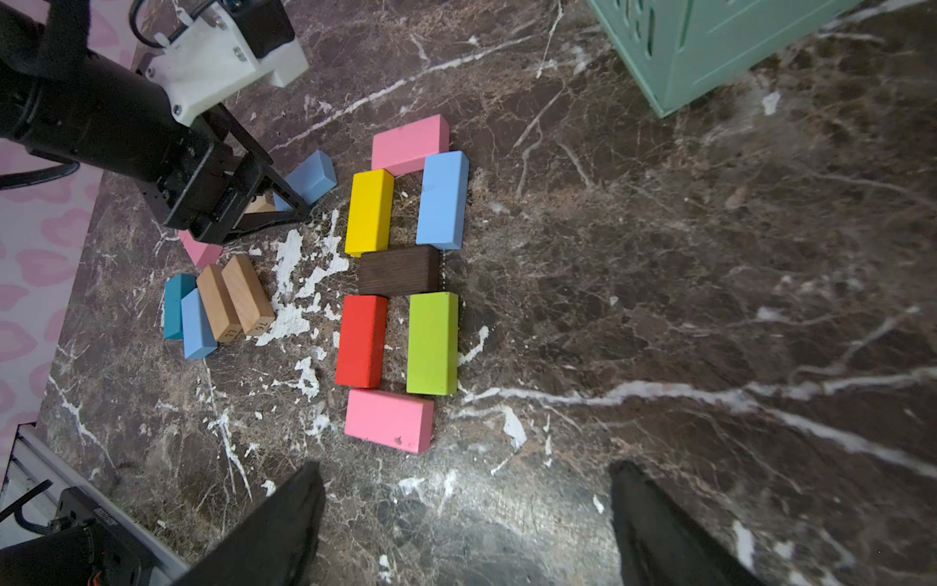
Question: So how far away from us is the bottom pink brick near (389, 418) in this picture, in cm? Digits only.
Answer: 21.4

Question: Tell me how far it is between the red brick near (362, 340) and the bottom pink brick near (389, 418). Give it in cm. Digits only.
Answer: 5.4

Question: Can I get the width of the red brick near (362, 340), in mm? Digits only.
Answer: 33

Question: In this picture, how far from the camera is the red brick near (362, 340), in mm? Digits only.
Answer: 233

